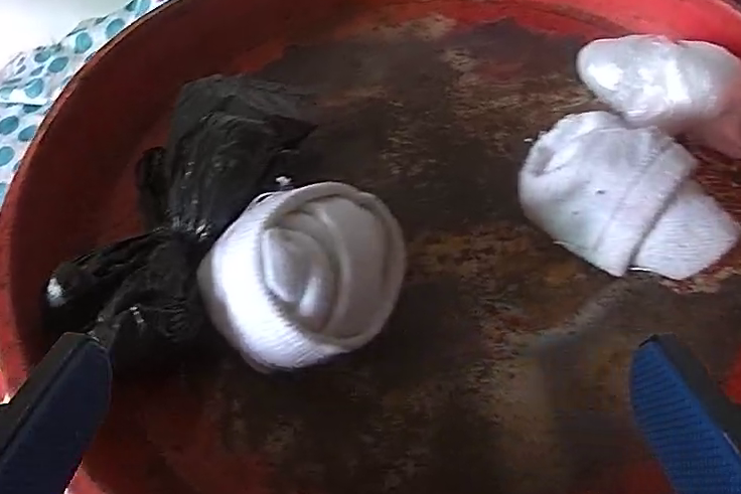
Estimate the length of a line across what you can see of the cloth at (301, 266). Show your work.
Actual size ≈ 4.7 cm
Opposite edges: (283, 191), (325, 360)
Size in the image = √((325 - 283)² + (360 - 191)²) = 174 px
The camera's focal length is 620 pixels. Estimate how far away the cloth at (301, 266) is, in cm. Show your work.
Distance from the camera = focal length × actual size / size in the image = 620 × 4.7 / 174 = 16.7 cm
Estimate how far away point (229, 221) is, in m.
0.191
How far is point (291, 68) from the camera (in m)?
0.294
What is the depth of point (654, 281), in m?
0.194
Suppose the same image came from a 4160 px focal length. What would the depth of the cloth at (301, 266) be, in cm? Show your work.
Distance from the camera = focal length × actual size / size in the image = 4160 × 4.7 / 174 = 112.4 cm
